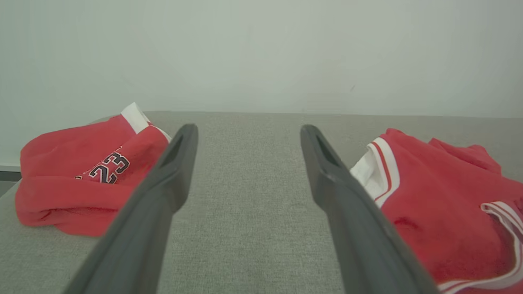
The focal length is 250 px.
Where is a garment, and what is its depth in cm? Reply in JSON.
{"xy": [75, 191], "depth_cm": 24.0}
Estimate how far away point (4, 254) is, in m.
0.231
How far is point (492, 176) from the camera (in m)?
0.242
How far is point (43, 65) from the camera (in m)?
0.633
